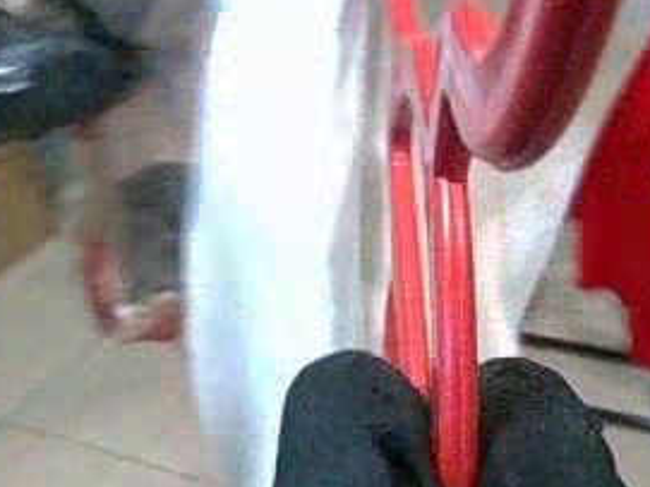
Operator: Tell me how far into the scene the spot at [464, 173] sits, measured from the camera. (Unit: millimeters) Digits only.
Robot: 93
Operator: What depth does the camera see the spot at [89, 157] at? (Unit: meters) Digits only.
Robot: 0.340
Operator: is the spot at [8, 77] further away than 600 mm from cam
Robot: Nope.
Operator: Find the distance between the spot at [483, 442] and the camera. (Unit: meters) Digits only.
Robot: 0.079
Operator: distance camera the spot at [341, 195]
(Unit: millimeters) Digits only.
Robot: 143
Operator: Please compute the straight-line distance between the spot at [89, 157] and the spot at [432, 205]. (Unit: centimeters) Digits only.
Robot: 26.3
